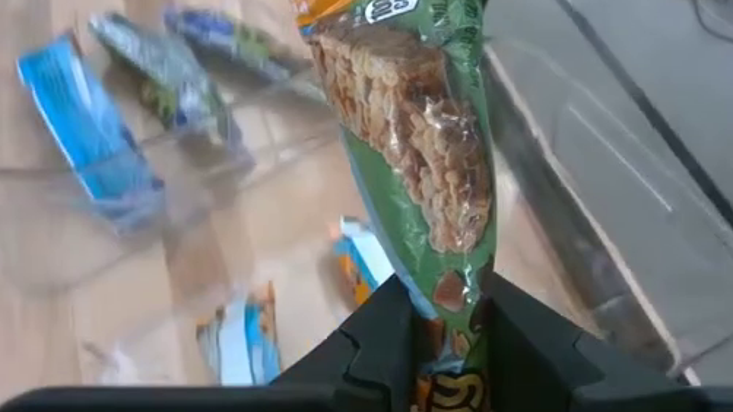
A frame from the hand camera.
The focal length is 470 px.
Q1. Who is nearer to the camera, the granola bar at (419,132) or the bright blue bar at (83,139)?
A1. the granola bar

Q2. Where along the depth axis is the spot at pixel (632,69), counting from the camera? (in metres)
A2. about 1.905 m

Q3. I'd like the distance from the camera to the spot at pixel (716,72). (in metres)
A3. about 1.998 m

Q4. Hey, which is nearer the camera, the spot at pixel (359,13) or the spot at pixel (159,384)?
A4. the spot at pixel (359,13)

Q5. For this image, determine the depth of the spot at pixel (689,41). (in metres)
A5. about 2.089 m

